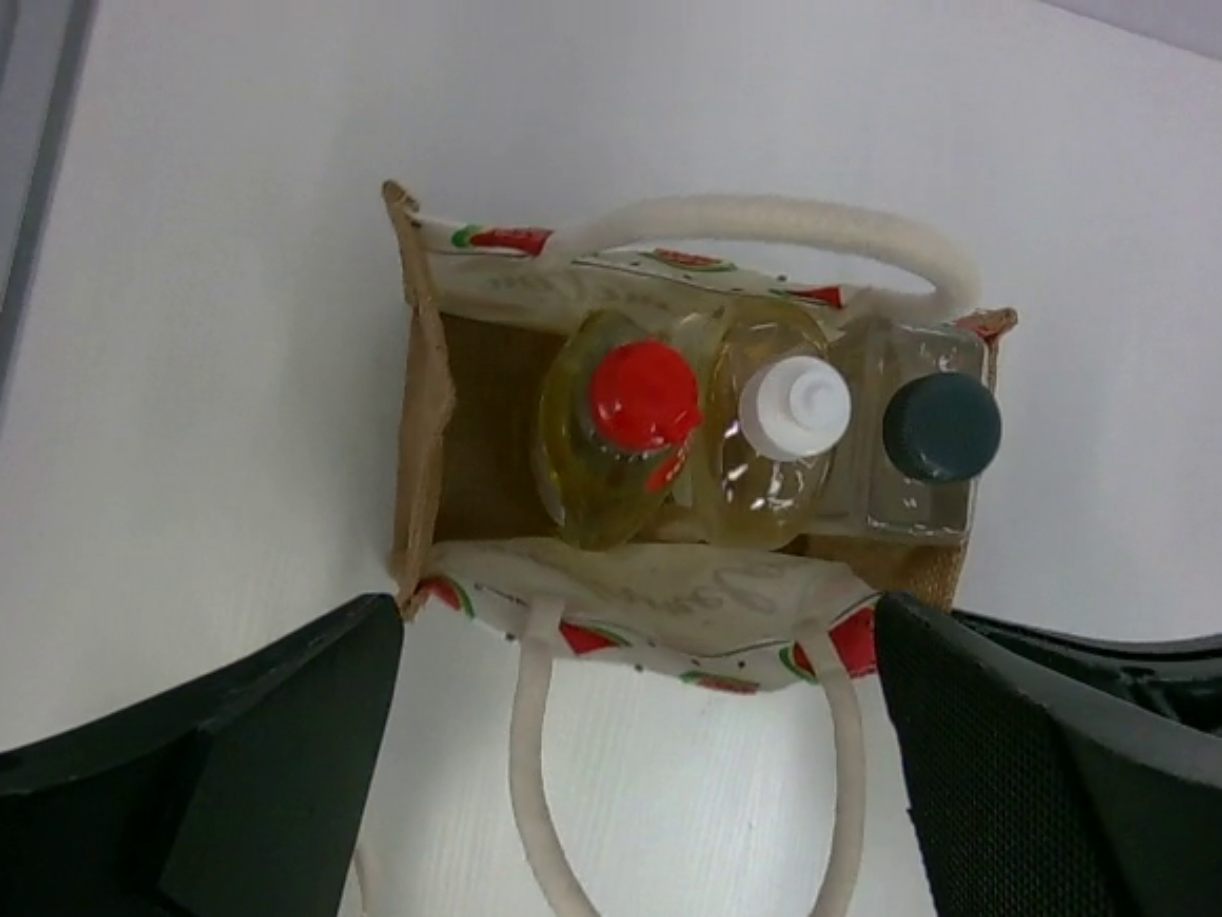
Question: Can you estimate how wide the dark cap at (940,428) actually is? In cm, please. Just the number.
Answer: 3.7

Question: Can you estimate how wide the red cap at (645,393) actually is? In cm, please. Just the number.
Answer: 3.0

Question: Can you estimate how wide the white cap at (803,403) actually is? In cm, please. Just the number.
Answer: 3.3

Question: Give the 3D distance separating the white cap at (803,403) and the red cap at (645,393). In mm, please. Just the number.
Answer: 52

